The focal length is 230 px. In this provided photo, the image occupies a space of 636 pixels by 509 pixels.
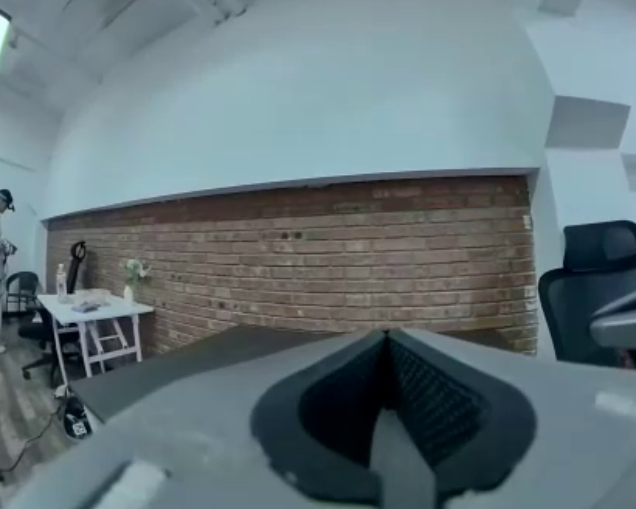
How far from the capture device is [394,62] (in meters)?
0.80

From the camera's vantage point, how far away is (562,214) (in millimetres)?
536

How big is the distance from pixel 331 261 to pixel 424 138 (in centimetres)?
65.4

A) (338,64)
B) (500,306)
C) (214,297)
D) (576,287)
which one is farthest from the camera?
(214,297)

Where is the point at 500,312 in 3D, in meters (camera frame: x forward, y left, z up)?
(0.785, -0.726, -0.275)

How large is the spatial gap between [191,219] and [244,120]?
2.162 ft

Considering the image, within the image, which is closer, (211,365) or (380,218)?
(211,365)

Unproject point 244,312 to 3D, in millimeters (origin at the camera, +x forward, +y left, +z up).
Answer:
(1218, 374, -296)

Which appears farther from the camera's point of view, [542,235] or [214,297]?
[214,297]

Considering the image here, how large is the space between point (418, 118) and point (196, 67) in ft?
5.06

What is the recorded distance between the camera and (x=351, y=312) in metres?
1.02

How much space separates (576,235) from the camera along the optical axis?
46.2 centimetres

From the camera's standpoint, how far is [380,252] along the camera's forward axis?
96.9 centimetres

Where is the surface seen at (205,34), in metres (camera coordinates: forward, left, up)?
(1.292, 0.967, 1.570)

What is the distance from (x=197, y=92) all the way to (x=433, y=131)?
4.664 feet

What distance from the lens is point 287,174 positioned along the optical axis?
976 millimetres

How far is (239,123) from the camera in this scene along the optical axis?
3.562ft

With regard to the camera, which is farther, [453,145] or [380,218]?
[380,218]

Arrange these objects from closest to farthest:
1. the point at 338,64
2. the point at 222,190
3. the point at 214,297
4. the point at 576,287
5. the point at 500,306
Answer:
the point at 576,287 → the point at 500,306 → the point at 338,64 → the point at 222,190 → the point at 214,297

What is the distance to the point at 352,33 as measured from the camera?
0.87 m

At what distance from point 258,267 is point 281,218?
26.9 centimetres

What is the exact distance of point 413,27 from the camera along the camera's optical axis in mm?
758

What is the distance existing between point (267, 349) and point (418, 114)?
1.10 metres
